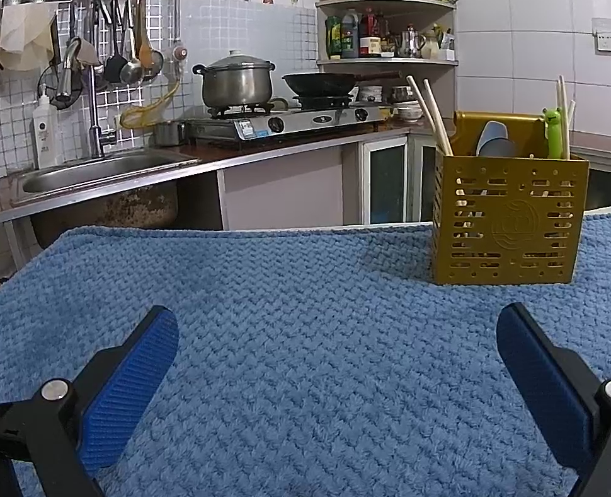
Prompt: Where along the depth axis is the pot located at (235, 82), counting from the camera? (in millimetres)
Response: 1173 millimetres

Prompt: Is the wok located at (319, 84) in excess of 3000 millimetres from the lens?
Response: no

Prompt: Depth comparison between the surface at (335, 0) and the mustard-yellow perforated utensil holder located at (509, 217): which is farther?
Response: the surface at (335, 0)

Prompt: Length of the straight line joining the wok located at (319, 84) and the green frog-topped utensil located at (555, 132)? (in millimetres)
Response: 1235 millimetres

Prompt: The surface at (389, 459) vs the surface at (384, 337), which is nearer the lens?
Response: the surface at (389, 459)

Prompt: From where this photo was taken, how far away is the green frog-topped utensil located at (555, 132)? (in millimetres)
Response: 338 millimetres

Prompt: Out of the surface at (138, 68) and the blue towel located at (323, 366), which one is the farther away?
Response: the surface at (138, 68)

